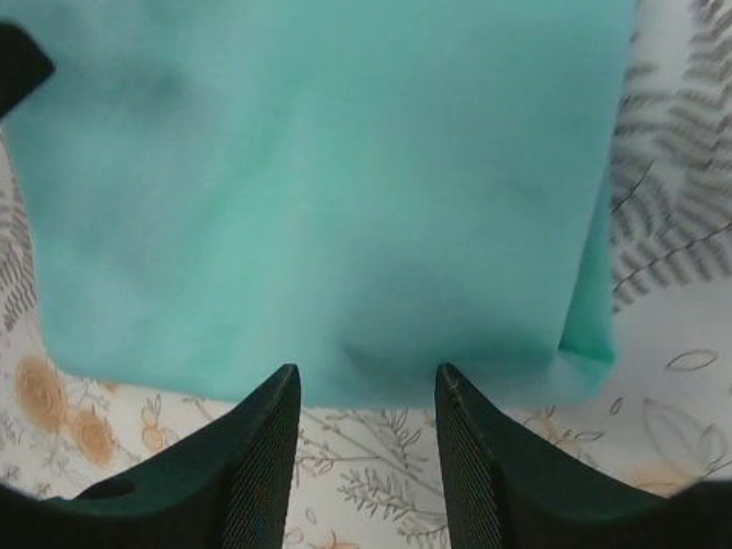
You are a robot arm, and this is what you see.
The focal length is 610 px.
finger-to-teal cloth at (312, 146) gap = 6.9 cm
